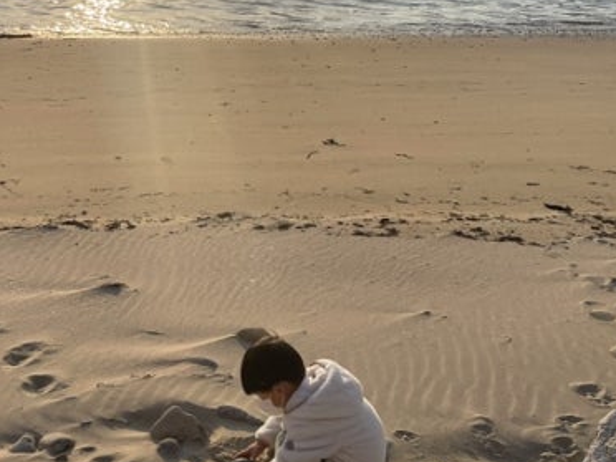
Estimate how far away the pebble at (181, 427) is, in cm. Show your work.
Opposite edges: (149, 432), (206, 432)
True size ≈ 27.1 cm
Apparent size = 206 − 149 = 57 px
Focal length ≈ 970 px
Distance = focal length × true size ÷ apparent size = 970 × 27.1 ÷ 57 = 461.2 cm
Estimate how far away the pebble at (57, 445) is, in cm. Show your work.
Opposite edges: (38, 447), (75, 443)
True size ≈ 17.3 cm
Apparent size = √((75 − 38)² + (447 − 443)²) = 37 px
Distance = focal length × true size ÷ apparent size = 970 × 17.3 ÷ 37 = 453.5 cm
